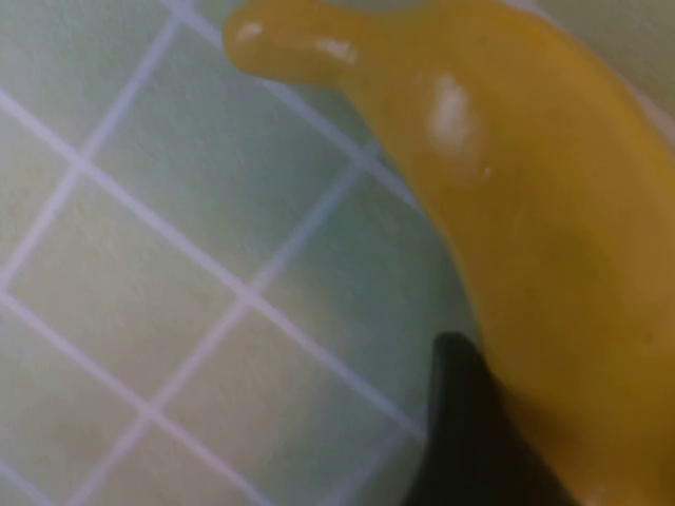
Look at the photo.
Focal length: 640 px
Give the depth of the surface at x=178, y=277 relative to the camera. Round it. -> 15 cm.
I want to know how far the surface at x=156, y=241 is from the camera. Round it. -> About 15 cm.
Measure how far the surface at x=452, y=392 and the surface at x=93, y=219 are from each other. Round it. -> Close to 10 cm.
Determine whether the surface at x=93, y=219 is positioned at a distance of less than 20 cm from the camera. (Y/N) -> Y
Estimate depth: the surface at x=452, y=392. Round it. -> I'd say 9 cm.
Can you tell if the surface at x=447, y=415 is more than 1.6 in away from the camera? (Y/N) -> Y
